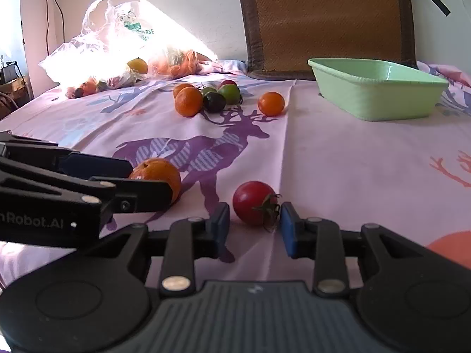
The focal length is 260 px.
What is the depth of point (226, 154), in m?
0.237
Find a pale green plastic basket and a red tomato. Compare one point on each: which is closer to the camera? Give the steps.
Pale green plastic basket: pixel (369, 89), depth ≈ 26.4 cm
Red tomato: pixel (254, 200), depth ≈ 13.9 cm
Depths: 13.9 < 26.4
Closer: red tomato
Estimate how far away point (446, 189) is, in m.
0.174
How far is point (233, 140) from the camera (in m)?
0.259
